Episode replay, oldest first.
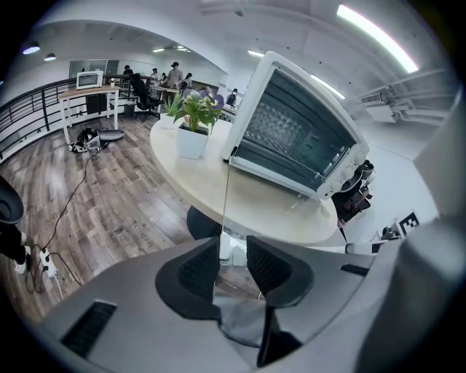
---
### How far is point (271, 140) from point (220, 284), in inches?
38.2

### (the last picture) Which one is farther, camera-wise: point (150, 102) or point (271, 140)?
point (150, 102)

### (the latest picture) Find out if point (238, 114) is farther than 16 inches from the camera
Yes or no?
No.

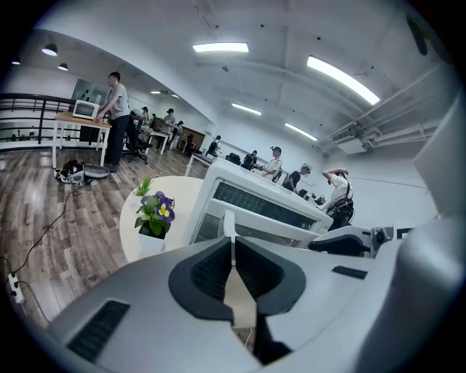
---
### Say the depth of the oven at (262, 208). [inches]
9.4

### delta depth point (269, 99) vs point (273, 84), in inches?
30.0

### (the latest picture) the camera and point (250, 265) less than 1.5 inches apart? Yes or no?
No.

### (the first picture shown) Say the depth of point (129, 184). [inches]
33.0

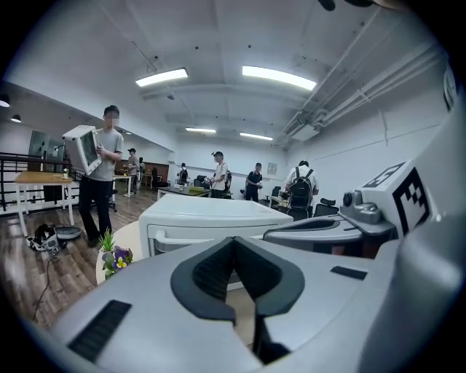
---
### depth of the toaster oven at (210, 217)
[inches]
9.5

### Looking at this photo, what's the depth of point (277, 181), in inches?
193.1

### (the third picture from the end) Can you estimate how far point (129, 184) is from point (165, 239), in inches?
26.4

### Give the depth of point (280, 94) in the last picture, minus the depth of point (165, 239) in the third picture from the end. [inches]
57.4

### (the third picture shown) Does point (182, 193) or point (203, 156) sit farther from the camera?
point (203, 156)

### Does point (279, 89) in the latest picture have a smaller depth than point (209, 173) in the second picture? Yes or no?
No.

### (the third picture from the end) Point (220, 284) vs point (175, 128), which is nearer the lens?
point (175, 128)

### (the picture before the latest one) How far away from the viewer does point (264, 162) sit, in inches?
183.6

